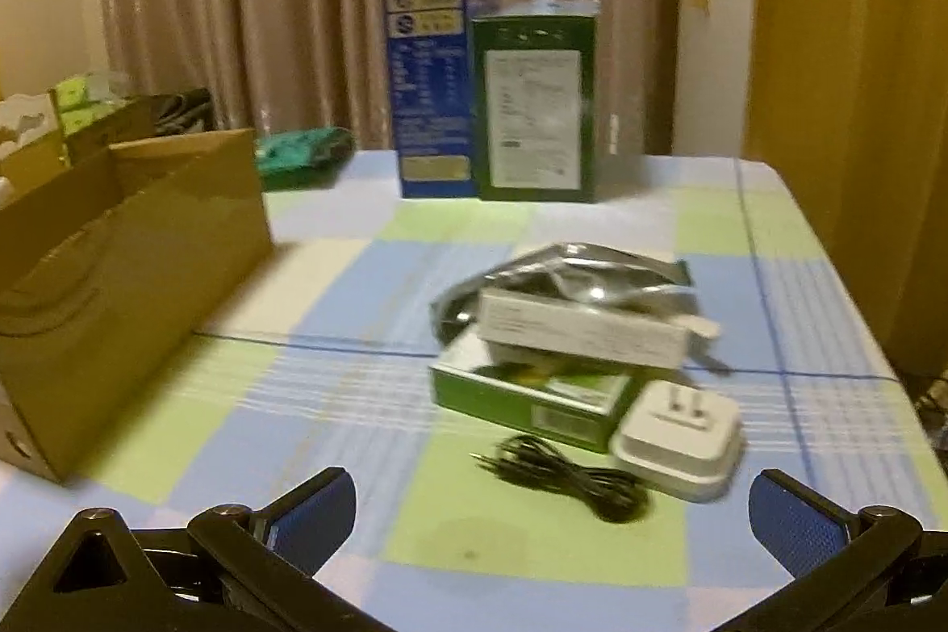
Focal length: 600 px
Question: Which way, left or right, should you tell someone standing behind the camera and facing the same way to turn so the cardboard box seen at 40,319 is straight ahead?
Answer: left

Question: If you swept your gaze across the photo from one side edge to the other, which edge, right or left, should you start from to reach the cardboard box seen at 40,319 as early as possible?
Answer: left

